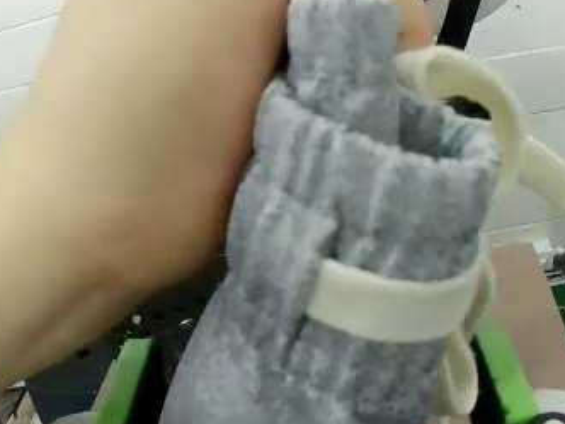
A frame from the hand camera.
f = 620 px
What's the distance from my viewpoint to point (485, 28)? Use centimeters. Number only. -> 160.1
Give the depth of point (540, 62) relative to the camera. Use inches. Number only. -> 63.8
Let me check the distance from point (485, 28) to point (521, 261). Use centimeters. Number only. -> 100.1
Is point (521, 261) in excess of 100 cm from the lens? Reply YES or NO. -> NO
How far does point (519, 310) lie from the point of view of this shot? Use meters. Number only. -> 0.740
